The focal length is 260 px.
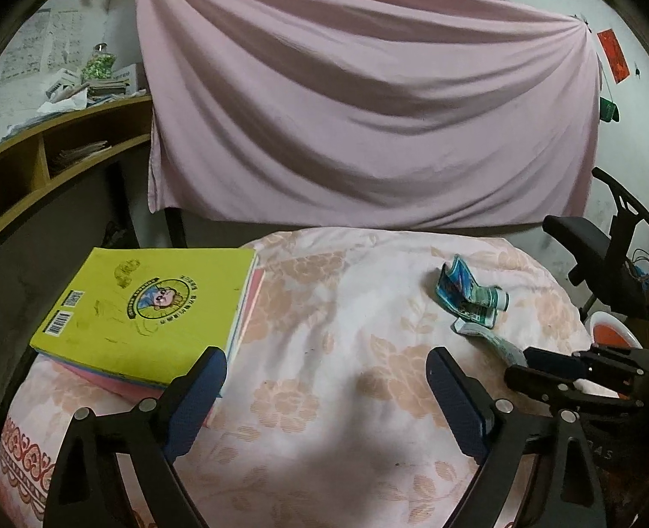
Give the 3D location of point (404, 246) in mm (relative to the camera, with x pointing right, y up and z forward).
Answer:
(70, 16, 222)

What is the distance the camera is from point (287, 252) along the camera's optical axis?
227 millimetres

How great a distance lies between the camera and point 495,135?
727mm

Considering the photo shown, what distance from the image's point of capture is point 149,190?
0.706m

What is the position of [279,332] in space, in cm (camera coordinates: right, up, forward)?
(-2.9, -4.3, 16.1)

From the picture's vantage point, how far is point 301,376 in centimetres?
13.8

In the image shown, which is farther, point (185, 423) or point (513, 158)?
point (513, 158)

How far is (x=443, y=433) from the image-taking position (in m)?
0.110

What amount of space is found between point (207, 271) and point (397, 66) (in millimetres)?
799

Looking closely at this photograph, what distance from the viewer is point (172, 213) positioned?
2.949 ft

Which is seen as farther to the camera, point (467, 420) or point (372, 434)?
point (372, 434)

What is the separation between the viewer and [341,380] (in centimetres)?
13.6

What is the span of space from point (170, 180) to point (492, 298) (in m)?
0.912

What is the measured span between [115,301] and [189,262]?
75 millimetres

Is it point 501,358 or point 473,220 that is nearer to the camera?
point 501,358

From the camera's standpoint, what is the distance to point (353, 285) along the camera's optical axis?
18.6 cm

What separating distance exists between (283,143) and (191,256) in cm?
62.8

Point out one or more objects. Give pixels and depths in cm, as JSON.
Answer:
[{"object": "yellow-green book", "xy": [146, 314], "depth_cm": 15.6}, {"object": "plain pink sheet", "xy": [365, 116], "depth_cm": 72.0}]
